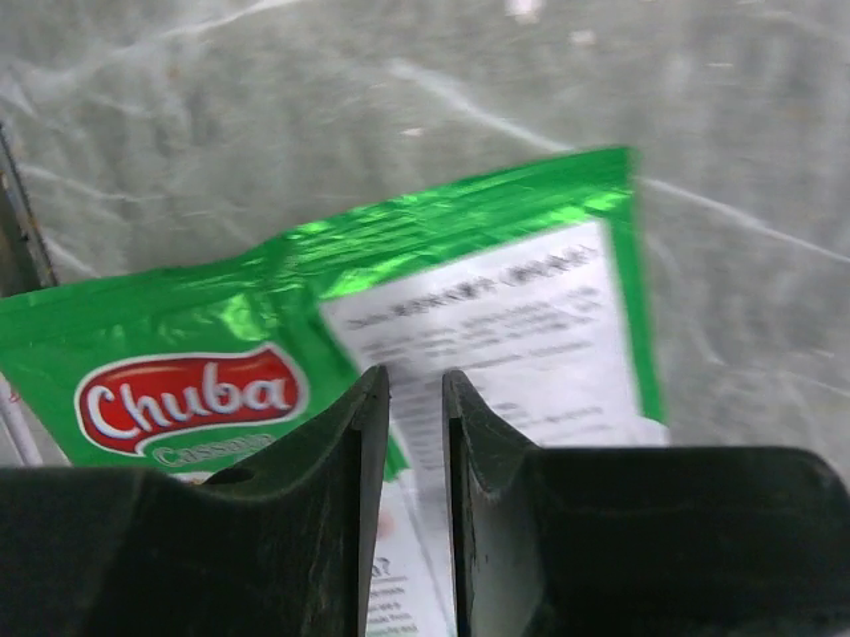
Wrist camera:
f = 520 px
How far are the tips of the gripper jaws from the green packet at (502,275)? 0.036 meters
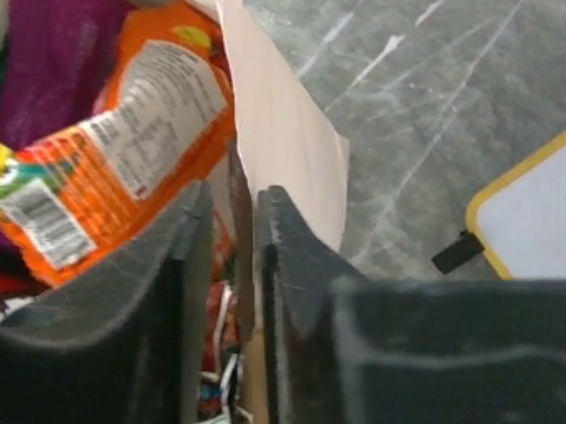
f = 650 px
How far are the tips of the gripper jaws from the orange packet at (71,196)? 0.106 meters
